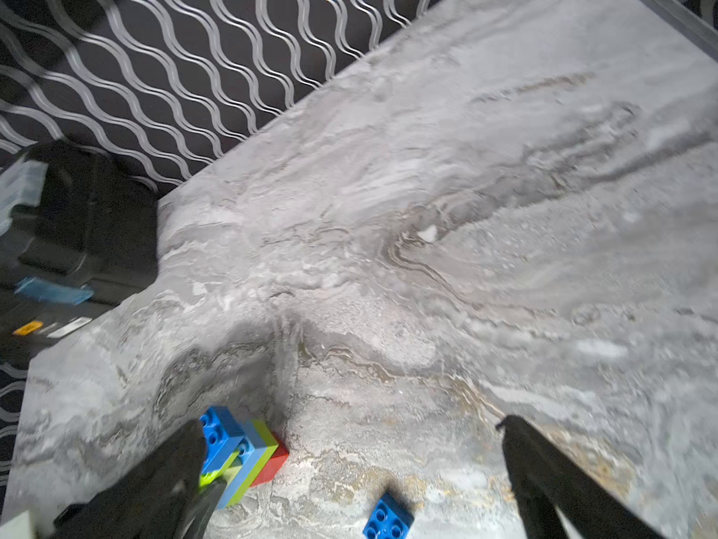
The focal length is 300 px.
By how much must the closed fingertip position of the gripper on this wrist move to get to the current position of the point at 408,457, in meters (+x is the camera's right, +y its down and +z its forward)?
(0.047, 0.120, 0.198)

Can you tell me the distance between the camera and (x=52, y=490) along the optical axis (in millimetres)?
471

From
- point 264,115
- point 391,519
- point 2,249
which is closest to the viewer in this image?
point 391,519

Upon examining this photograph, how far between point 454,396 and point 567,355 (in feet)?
0.347

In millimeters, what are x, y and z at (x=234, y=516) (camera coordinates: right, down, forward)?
(-140, 259, 344)

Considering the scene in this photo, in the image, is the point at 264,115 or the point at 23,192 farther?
the point at 264,115

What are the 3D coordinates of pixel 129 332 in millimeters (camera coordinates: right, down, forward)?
(-388, 99, 512)

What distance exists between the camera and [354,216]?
0.404m

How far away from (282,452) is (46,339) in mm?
538

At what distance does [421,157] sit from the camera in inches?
15.34

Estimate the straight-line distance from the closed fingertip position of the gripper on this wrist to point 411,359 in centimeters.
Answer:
23.3

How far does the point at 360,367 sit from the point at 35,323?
56.2cm

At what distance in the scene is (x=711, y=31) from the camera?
296 millimetres

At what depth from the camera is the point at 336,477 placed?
0.314 m

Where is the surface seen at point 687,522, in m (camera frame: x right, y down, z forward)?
(0.230, 0.164, 0.214)

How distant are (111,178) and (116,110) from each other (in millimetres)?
104

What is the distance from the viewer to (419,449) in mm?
293

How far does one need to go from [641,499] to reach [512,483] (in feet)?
0.755

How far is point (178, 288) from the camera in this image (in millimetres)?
499

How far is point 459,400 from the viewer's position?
0.291 metres

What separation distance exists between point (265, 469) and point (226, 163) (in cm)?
46.6

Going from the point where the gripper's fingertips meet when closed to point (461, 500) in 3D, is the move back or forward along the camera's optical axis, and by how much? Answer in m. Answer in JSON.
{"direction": "forward", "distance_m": 0.172}

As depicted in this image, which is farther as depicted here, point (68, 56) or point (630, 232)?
point (68, 56)

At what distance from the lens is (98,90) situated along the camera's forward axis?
17.27 inches

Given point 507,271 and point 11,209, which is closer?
point 507,271

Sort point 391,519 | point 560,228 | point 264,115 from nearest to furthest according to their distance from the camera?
point 391,519, point 560,228, point 264,115

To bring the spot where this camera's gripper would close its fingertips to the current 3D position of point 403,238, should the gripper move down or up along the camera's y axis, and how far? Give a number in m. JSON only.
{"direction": "up", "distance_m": 0.085}
